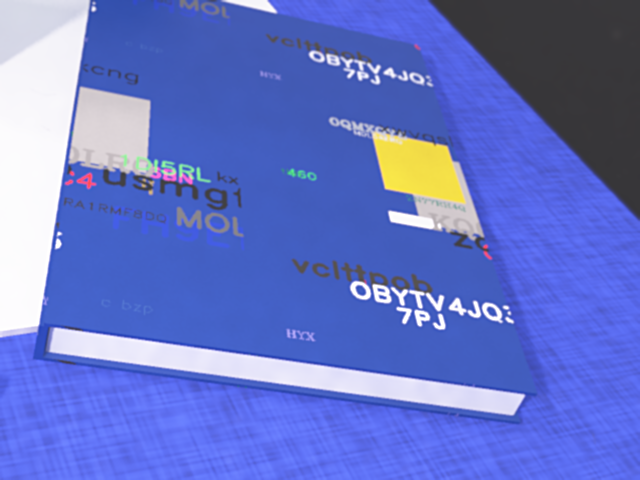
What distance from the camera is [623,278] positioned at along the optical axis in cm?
33.7

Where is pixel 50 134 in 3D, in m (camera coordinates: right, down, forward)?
(-0.077, -0.030, 0.303)

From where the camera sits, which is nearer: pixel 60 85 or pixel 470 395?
pixel 470 395

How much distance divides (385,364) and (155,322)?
5.5 centimetres

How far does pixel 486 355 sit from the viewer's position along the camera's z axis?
0.265m

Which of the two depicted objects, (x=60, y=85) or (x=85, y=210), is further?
(x=60, y=85)

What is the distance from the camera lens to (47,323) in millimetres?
230

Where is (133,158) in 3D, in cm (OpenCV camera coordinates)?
(-5.0, -2.2, 28.6)

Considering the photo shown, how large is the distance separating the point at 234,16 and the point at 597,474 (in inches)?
7.79

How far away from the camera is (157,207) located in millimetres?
272

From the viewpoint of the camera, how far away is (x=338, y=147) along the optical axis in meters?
0.321

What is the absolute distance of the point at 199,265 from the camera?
10.21 inches

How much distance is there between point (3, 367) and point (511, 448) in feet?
0.403

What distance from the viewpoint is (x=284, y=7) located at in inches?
16.42

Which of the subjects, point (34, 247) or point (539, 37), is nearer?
point (34, 247)

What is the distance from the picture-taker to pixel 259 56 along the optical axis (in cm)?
35.1

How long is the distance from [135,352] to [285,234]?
58 mm
